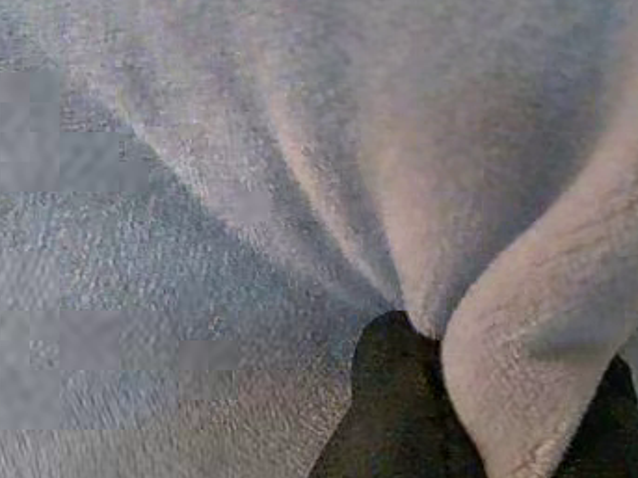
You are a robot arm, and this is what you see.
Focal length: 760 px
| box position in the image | not found |
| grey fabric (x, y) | (527, 374) |
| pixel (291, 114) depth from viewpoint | 3.0 inches |
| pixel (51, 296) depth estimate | 3.8 inches |
